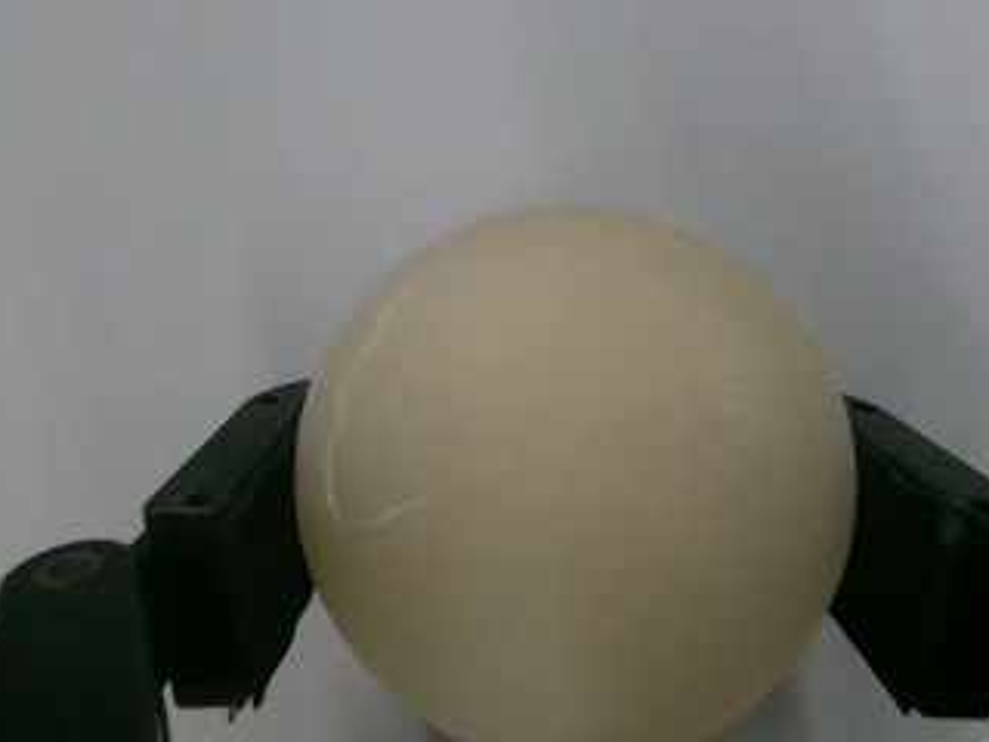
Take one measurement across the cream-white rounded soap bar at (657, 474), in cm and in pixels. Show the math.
True span ≈ 6.1 cm
Edge pixels: (298, 474), (854, 474)
Apparent span = 854 - 298 = 556 px
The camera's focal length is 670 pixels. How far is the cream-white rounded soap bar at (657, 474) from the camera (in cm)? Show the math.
Depth = focal length * true span / apparent span = 670 * 6.1 / 556 = 7.4 cm
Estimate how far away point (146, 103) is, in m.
0.113
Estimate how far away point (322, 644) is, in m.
0.105
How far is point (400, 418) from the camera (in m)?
0.072
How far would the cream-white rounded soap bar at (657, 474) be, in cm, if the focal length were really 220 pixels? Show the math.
Depth = focal length * true span / apparent span = 220 * 6.1 / 556 = 2.4 cm
